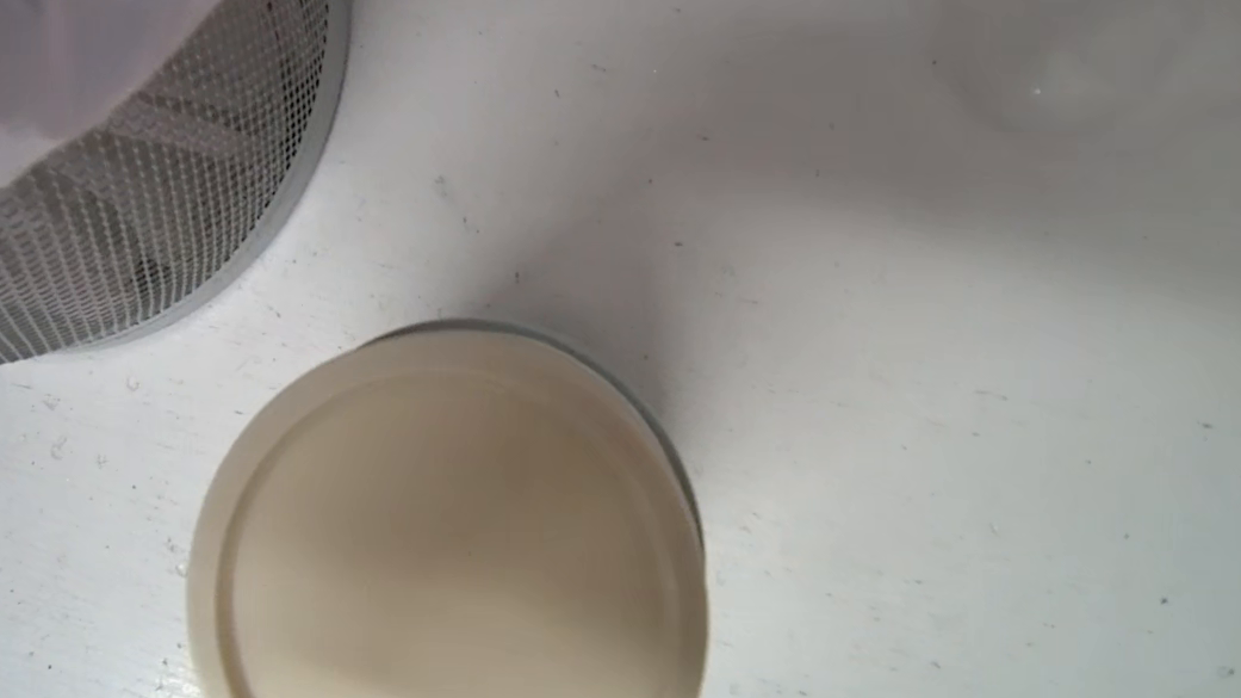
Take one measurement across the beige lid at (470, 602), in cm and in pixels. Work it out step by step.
Actual span ≈ 7.9 cm
Opposite edges: (188, 619), (704, 589)
Span in the image = √((704 - 188)² + (619 - 589)²) = 517 px
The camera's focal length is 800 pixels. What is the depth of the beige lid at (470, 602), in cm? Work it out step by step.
Distance = focal length · actual span / span in the image = 800 · 7.9 / 517 = 12.2 cm
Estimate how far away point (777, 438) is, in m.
0.226
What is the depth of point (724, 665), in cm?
23.4
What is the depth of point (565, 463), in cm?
11.8
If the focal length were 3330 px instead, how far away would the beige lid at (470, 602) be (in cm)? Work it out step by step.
Distance = focal length · actual span / span in the image = 3330 · 7.9 / 517 = 50.9 cm
